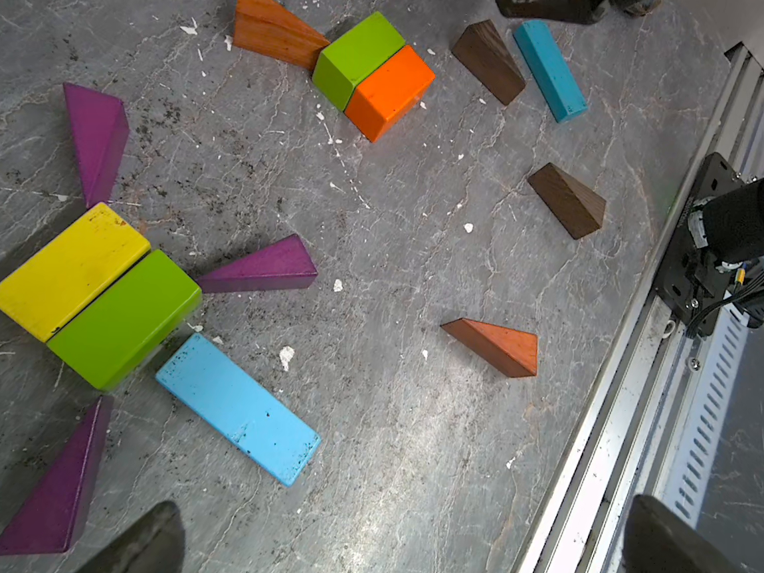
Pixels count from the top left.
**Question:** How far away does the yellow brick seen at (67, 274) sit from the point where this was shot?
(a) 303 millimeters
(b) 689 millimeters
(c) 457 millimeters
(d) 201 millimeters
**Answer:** d

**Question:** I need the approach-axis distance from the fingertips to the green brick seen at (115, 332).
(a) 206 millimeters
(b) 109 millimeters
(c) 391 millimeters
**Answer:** b

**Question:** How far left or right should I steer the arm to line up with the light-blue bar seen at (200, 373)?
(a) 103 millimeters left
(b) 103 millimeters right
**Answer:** a

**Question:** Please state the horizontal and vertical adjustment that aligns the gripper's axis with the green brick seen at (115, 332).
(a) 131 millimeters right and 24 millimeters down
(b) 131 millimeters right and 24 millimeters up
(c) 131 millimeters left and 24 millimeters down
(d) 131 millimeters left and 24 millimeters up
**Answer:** c

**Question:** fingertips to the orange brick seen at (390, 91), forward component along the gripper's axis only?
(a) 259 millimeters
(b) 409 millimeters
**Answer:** a

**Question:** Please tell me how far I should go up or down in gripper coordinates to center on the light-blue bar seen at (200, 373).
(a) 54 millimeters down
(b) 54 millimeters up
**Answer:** a

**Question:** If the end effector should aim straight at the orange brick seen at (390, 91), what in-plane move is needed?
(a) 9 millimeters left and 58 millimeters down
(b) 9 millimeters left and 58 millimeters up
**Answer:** b

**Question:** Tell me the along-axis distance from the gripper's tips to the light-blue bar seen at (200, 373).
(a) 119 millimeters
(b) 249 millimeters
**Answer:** a

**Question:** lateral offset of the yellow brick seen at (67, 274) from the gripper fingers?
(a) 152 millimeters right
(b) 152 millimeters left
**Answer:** b

